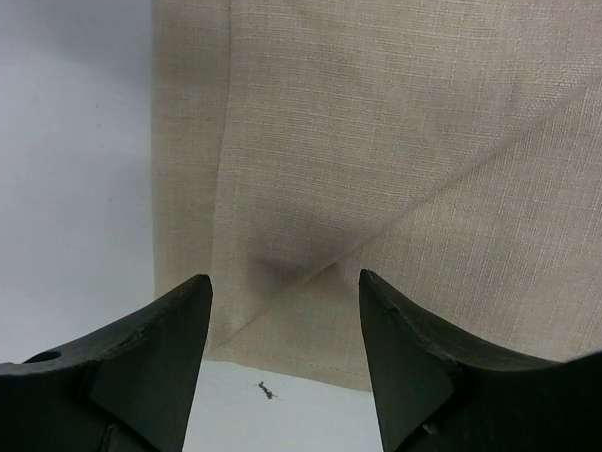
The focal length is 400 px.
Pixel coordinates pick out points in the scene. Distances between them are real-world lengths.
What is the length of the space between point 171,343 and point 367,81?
4.61 inches

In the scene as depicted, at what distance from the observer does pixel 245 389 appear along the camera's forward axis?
216 mm

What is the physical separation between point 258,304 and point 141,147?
9.2 cm

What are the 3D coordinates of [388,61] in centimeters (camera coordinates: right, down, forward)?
(3.3, -6.2, 15.0)

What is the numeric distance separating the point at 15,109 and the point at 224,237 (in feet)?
0.381

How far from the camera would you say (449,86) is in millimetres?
150

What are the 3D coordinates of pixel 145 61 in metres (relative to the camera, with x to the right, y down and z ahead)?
(-0.066, -0.070, 0.167)

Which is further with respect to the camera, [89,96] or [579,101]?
[89,96]

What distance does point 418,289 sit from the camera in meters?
0.179

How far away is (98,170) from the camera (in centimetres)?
18.7

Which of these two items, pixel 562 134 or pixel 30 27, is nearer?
pixel 562 134

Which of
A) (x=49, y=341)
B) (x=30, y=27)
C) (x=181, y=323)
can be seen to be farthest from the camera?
(x=49, y=341)

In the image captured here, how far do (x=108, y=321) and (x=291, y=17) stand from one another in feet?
0.587

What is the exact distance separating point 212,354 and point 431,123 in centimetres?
15.6

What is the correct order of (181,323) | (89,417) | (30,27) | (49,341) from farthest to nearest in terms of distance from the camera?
(49,341) > (30,27) > (181,323) > (89,417)

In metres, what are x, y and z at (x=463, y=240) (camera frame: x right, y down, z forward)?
(0.069, 0.006, 0.169)

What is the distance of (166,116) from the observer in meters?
0.170

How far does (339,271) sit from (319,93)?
0.257 feet

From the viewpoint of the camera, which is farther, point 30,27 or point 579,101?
point 30,27

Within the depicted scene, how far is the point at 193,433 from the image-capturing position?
231 millimetres

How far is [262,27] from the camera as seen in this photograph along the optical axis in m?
0.153

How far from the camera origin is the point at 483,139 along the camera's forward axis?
15.4 cm

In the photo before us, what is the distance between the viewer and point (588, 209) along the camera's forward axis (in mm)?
158
